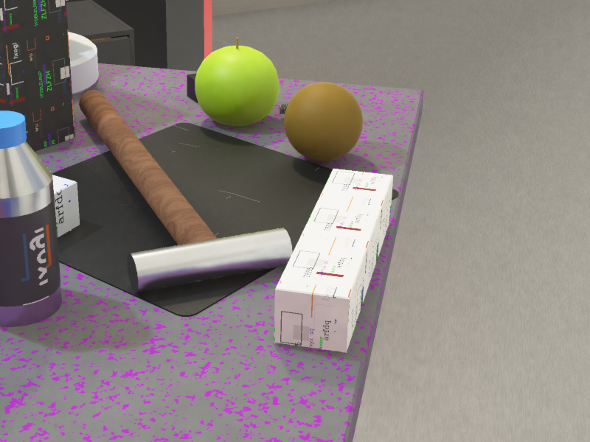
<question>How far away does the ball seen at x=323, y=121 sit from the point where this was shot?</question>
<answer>Estimated at 922 millimeters.</answer>
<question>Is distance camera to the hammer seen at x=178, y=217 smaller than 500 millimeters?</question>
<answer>Nope</answer>
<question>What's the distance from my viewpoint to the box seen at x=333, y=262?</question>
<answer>Its depth is about 718 millimeters.</answer>
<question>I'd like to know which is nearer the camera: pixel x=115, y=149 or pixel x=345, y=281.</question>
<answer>Going with pixel x=345, y=281.</answer>
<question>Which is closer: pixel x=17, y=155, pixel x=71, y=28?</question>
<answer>Pixel x=17, y=155, by the look of it.</answer>
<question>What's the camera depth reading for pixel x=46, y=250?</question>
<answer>Maybe 708 millimeters.</answer>
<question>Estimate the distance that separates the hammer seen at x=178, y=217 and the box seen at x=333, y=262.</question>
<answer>It's about 143 millimeters.</answer>
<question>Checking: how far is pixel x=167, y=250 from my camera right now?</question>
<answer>755 millimeters from the camera.</answer>
